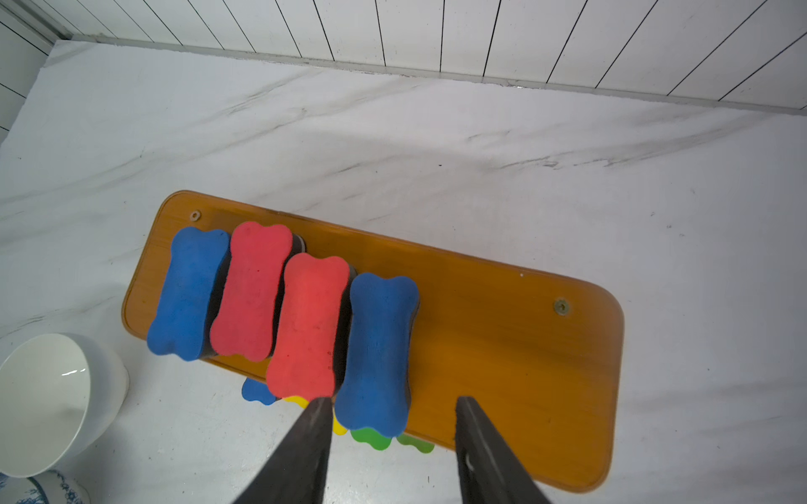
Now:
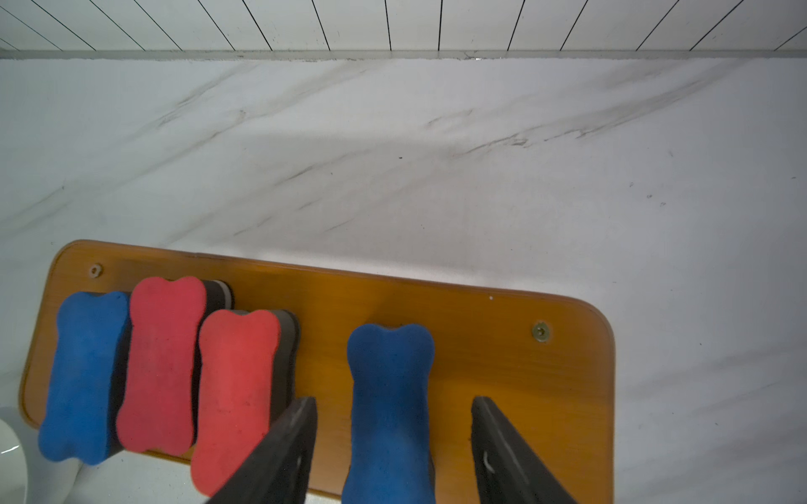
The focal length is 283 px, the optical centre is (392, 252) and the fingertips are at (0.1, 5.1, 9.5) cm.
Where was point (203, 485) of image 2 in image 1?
[274, 387]
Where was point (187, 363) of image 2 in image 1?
[272, 291]
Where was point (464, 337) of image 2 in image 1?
[495, 304]
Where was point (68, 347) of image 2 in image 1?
[178, 267]
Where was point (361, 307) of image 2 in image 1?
[410, 271]
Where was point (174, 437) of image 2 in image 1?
[255, 347]
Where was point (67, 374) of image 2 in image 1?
[175, 288]
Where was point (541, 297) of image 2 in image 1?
[565, 279]
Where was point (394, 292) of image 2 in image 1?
[440, 261]
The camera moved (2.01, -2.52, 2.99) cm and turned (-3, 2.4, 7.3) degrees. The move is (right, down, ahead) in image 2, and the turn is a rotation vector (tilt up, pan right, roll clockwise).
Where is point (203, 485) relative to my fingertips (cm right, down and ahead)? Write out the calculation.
Match in image 1: (274, 387)
Lens distortion: small
With the camera's turn undone = (274, 387) rotated by (3, -2.4, -7.3) degrees = (280, 386)
Disparity in y = 386 - 485 = -99 px
Pixels from centre = 386 - 252 = 134 px
Depth = (focal length * move down - pixels from centre * move ahead) / disparity = (283 * (-2.52) - 134 * 2.99) / (-99) = (-713.16 - 400.66) / (-99) = -1113.82 / (-99) = 11.3 cm
Right of the camera ~ -7.6 cm
Down from the camera ~ 8.7 cm
Offset = (right, down, depth) - fingertips = (-7.6, 8.7, 11.3) - (0.1, 5.1, 9.5) = (-7.7, 3.6, 1.8) cm
Between the fingers? no
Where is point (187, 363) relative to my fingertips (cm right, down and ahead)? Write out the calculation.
Match in image 1: (272, 291)
Lens distortion: small
With the camera's turn undone = (272, 291) rotated by (3, -2.4, -7.3) degrees = (264, 292)
Disparity in x = 264 - 187 = 77 px
Pixels from centre = 264 - 392 = -128 px
Depth = (focal length * move right - pixels from centre * move ahead) / disparity = (283 * 2.01 - (-128) * 2.99) / 77 = (568.83 - (-382.72)) / 77 = 951.55 / 77 = 12.4 cm
Right of the camera ~ -9.0 cm
Down from the camera ~ 4.5 cm
Offset = (right, down, depth) - fingertips = (-9.0, 4.5, 12.4) - (0.1, 5.1, 9.5) = (-9.1, -0.6, 2.9) cm
Between the fingers? no
